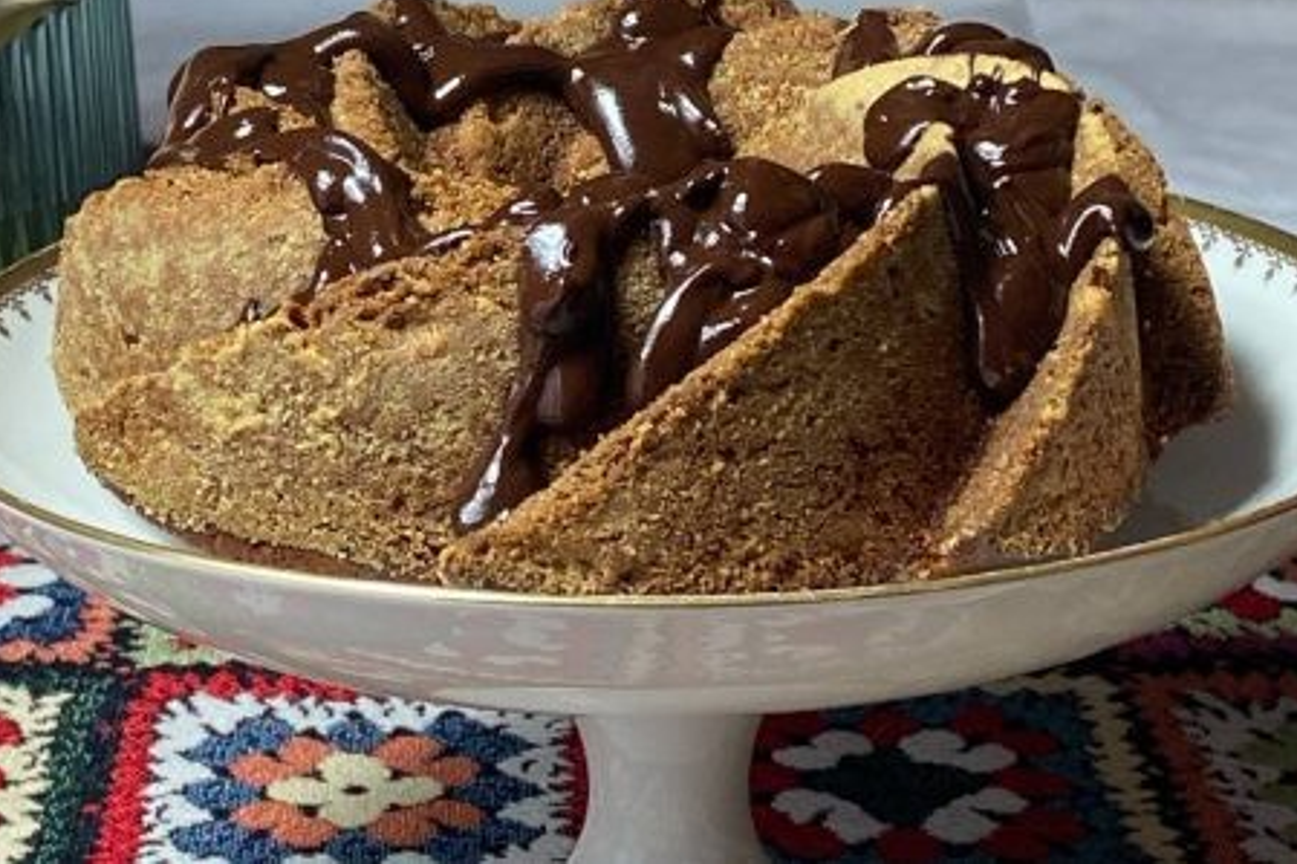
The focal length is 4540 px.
Prompt: What's the distance to the bundt cake from the camera position?
A) 82.0 centimetres
B) 20.6 centimetres
C) 41.1 centimetres
D) 10.4 centimetres
Response: A)

